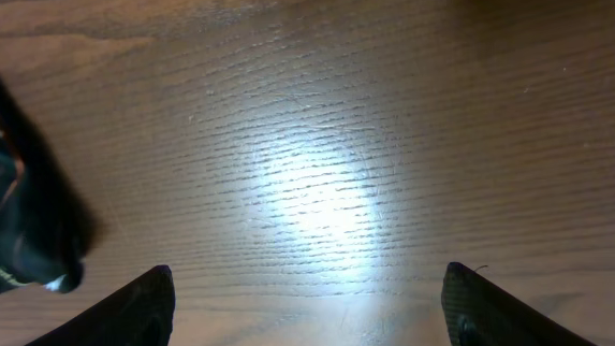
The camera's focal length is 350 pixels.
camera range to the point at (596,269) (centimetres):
18.7
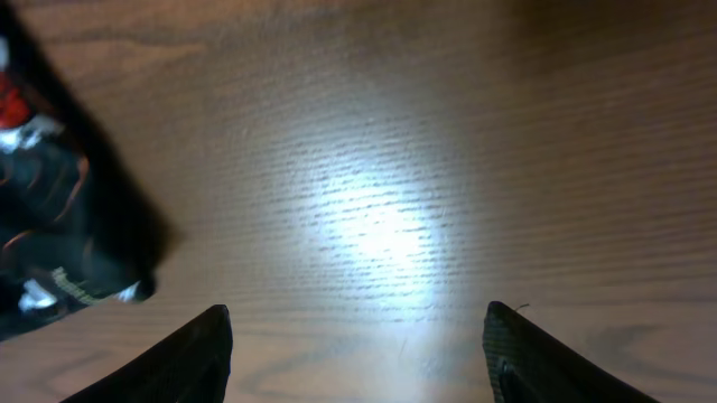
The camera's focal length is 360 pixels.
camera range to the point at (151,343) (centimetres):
25.9
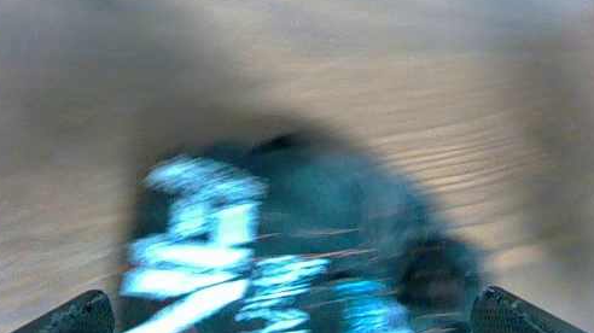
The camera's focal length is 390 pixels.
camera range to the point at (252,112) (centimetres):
24.9
